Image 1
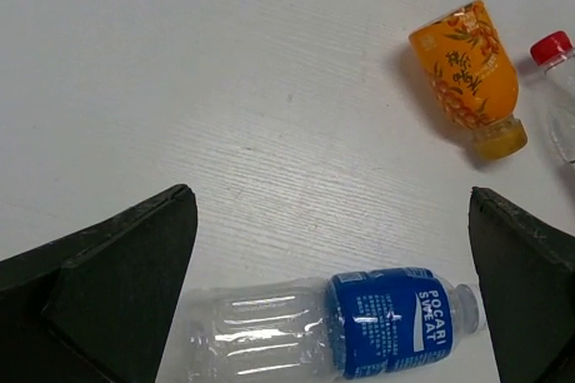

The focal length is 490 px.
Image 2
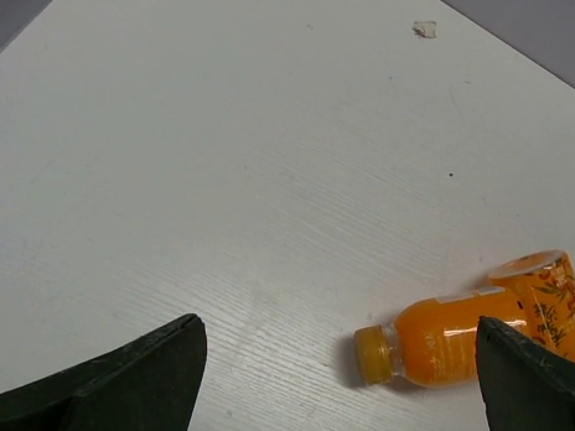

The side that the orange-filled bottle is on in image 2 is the right.
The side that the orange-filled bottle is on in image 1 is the right.
